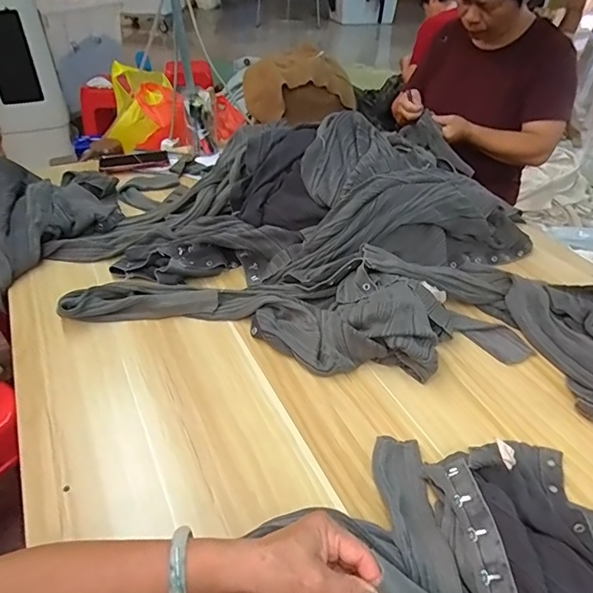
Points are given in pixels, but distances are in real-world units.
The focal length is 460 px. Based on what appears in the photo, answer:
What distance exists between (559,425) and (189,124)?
1032 millimetres

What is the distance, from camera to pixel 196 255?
2.641 feet

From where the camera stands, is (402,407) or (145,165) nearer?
(402,407)

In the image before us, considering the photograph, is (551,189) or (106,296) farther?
(551,189)

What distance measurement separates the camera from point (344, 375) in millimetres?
646

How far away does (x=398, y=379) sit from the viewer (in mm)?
649

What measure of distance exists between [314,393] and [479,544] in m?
0.26

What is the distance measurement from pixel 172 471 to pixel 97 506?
8.6 cm

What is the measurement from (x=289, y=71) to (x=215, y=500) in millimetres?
1270

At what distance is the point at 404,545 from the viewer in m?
0.45

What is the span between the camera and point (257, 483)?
53.3 cm

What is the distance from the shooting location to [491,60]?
116.4cm

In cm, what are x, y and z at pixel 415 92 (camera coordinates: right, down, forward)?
(28.8, -49.3, 110.9)

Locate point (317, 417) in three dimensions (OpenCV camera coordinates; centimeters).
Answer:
(2.8, 15.7, 59.6)

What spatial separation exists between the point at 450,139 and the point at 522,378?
672 mm

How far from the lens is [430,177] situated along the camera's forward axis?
2.668 ft

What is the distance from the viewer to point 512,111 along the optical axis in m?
1.14

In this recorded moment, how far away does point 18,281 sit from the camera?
2.516 feet

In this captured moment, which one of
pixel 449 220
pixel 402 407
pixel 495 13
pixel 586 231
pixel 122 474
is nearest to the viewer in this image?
pixel 122 474

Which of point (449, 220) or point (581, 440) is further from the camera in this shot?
point (449, 220)

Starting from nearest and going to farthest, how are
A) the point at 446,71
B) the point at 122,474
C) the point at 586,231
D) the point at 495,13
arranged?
the point at 122,474
the point at 495,13
the point at 446,71
the point at 586,231

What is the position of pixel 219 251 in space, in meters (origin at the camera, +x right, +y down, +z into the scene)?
(-0.137, -0.080, 0.814)

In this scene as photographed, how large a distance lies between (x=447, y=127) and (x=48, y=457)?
104.6 cm
